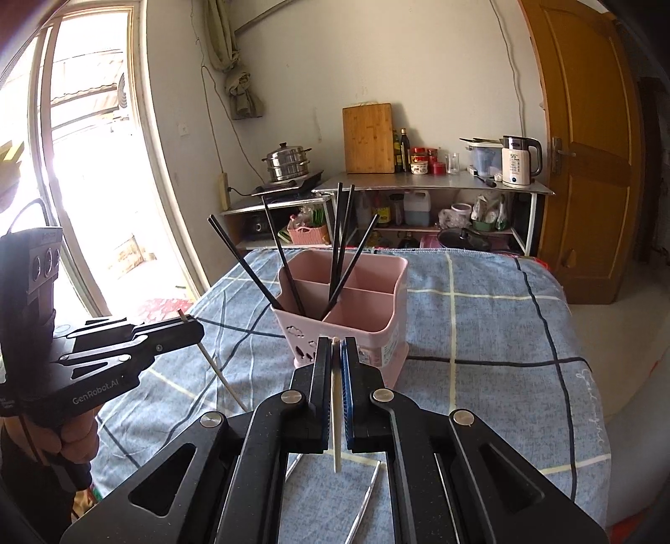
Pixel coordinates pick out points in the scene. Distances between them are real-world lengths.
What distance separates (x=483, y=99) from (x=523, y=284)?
1322mm

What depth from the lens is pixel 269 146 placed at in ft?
5.321

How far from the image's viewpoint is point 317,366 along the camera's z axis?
9.6 centimetres

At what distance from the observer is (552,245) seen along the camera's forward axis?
101.5 cm

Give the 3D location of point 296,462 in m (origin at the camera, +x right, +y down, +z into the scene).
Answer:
(-0.040, 0.197, 0.227)

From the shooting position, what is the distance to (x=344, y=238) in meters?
0.258

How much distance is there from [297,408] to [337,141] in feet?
5.548

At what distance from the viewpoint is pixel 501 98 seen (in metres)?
0.964

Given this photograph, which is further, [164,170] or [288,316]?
[164,170]

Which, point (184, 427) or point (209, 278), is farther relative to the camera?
point (209, 278)

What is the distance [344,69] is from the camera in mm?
1190

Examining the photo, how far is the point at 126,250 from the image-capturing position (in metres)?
2.988

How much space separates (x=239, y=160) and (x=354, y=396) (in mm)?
1802

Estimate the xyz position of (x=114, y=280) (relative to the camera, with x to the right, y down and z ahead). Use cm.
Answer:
(-324.5, -0.3, 280.6)

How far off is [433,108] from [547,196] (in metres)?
0.808

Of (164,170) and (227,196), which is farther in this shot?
(227,196)

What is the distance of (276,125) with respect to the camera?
152.1 cm

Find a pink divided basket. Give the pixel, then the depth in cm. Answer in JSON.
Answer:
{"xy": [392, 335], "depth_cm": 26.1}
